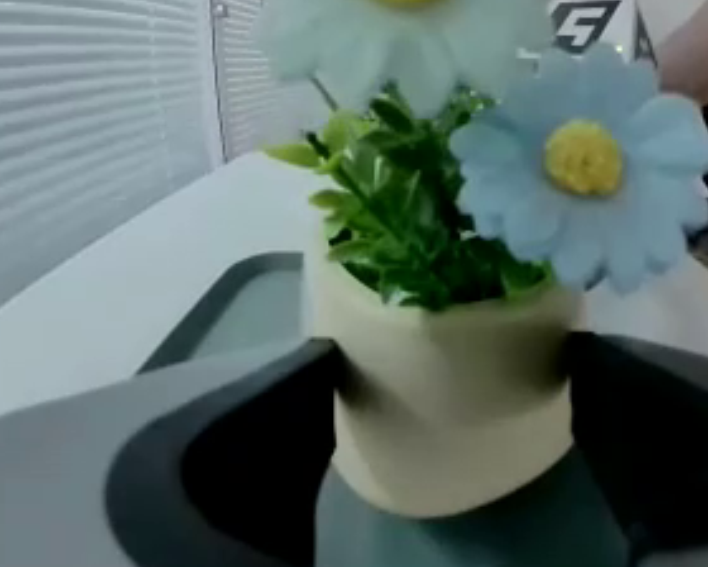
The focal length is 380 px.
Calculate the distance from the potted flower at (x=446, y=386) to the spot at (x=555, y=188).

About 4.8 cm.

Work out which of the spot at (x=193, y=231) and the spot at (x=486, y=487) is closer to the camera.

The spot at (x=486, y=487), it seems.

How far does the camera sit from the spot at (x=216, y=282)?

Close to 31.3 cm.

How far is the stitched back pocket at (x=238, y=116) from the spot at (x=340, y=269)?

I don't see any stitched back pocket in this image.

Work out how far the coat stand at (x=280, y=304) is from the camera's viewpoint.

I can't spot any coat stand.

